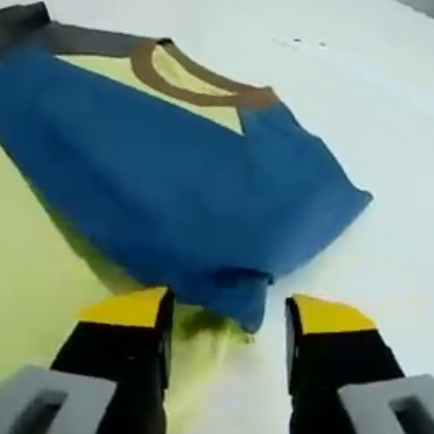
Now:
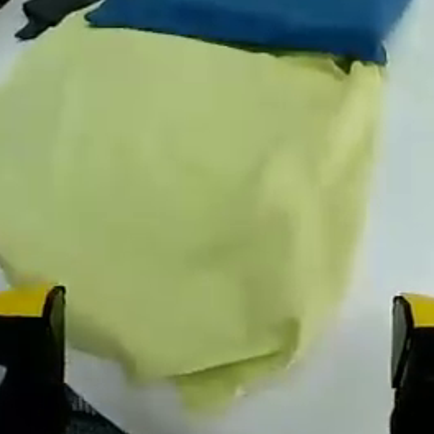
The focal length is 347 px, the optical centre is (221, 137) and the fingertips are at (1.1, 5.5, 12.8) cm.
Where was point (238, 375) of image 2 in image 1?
out of view
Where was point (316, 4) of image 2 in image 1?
[205, 198]
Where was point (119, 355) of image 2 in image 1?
out of view
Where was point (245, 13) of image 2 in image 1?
[106, 173]
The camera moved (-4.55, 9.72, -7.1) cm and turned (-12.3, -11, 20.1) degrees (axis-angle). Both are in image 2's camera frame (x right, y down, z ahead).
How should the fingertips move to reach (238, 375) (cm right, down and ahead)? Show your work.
Match in image 1: out of view, so can't triangulate
Depth ≈ 12.4 cm
Right of the camera ≈ 0.7 cm
Down from the camera ≈ 10.2 cm
Offset = (right, down, depth) - fingertips = (0.7, 10.2, 12.4) - (1.1, 5.5, 12.8) = (-0.4, 4.7, -0.4) cm
If I closed now, would that point be between the fingertips? no
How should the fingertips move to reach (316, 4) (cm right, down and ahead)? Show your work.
Match in image 1: (205, 198)
Lens distortion: too large to triangulate
Depth ≈ 25.6 cm
Right of the camera ≈ 7.6 cm
Down from the camera ≈ -10.7 cm
Offset = (right, down, depth) - fingertips = (7.6, -10.7, 25.6) - (1.1, 5.5, 12.8) = (6.5, -16.2, 12.8) cm
If I closed now, would that point be between the fingertips? no
